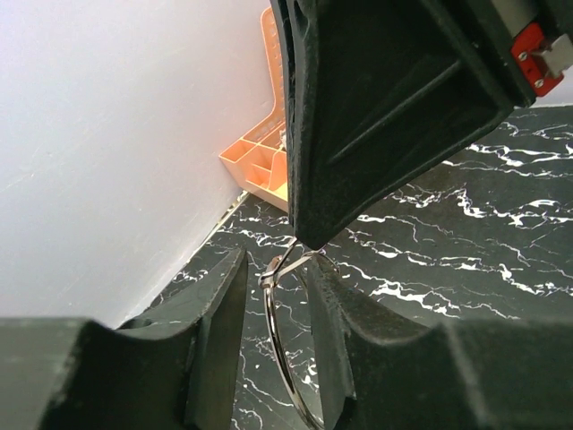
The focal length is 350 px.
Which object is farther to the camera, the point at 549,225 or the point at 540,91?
the point at 549,225

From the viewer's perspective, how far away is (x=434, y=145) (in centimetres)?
11.4

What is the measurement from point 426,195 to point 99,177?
53.4 cm

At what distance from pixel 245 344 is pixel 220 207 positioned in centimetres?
36.5

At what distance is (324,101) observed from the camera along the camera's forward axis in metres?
0.104

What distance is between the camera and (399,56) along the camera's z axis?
0.101 metres

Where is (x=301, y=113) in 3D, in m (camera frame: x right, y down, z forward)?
(0.006, -0.031, 0.105)

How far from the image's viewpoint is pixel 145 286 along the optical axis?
66.3cm

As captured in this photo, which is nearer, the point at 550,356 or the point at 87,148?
the point at 550,356

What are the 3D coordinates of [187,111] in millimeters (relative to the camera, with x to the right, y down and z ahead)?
(-182, -209, 692)

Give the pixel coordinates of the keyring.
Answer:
(282,358)

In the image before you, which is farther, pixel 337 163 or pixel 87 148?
pixel 87 148

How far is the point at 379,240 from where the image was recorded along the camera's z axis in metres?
0.504

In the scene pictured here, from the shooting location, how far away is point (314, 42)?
9.0 cm

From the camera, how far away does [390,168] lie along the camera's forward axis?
0.121 meters

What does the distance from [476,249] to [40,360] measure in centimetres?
47.1

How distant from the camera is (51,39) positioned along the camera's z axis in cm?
52.5

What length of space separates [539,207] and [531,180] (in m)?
0.052
